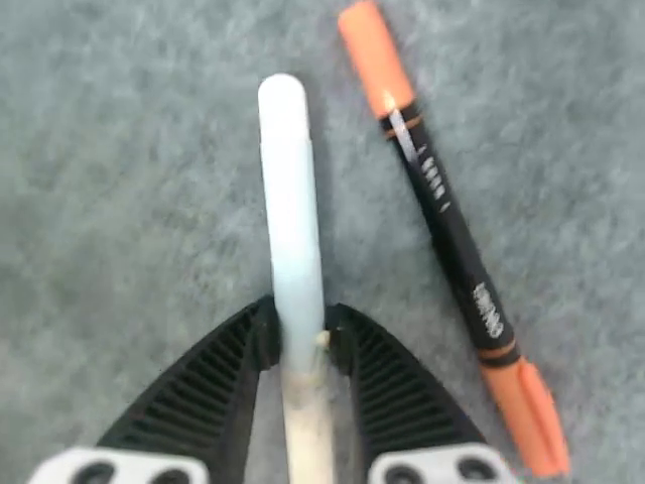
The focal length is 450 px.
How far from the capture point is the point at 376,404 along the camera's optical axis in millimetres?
88

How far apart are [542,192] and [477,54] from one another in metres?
0.04

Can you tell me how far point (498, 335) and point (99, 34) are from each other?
0.12 metres

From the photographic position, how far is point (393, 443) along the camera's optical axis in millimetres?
80

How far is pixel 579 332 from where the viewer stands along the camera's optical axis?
0.411 feet

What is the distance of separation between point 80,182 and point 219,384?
0.182 feet

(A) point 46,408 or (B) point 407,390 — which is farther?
(A) point 46,408

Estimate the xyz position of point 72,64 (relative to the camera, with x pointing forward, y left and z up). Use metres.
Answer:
(0.098, 0.056, 0.038)

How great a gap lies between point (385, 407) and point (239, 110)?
0.07 metres

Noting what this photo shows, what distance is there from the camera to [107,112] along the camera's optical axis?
0.330 feet

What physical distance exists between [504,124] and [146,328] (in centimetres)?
10.1

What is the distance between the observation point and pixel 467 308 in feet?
0.38

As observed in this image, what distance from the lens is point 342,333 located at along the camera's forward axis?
10.9 cm

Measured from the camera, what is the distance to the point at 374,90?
0.10m

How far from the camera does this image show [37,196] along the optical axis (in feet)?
0.34

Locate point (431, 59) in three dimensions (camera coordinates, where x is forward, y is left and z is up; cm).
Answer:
(10.6, -2.3, 4.2)

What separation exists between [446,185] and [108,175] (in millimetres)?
79

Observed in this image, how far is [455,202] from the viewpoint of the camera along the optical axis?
112 millimetres

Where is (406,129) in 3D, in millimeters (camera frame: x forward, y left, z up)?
(106, -18, 26)

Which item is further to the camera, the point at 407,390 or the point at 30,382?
the point at 30,382

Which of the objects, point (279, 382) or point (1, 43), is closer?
point (1, 43)
